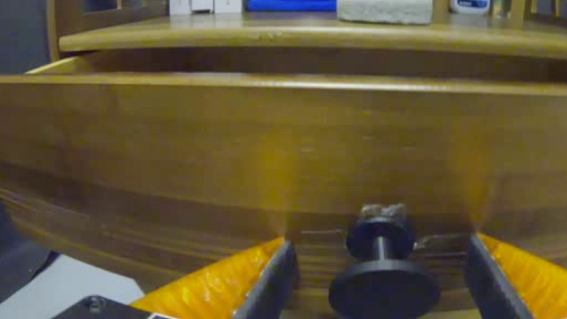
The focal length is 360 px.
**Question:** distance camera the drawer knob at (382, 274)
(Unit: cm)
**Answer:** About 10.9 centimeters.

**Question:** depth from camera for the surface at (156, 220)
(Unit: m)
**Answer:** That's 0.171 meters.

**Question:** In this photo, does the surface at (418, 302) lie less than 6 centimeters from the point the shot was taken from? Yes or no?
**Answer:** No.

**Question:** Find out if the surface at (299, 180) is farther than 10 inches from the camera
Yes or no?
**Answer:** No.

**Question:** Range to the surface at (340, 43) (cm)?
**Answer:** Around 19.7 centimeters.

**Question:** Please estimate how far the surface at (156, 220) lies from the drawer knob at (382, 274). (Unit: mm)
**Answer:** Somewhere around 115 millimeters.

